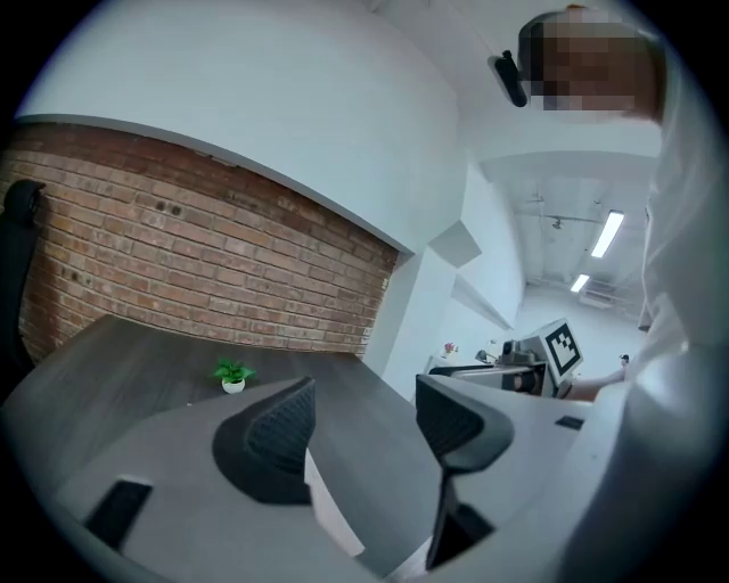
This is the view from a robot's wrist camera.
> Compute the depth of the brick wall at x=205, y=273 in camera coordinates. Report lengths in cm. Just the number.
50.3
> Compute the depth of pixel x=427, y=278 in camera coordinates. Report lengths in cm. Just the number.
92.8
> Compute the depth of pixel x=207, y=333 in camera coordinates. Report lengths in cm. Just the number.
53.5
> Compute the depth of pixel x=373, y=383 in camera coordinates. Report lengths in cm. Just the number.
71.8
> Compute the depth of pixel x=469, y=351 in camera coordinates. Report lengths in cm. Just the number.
221.4
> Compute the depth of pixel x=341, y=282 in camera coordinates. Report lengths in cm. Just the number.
85.2
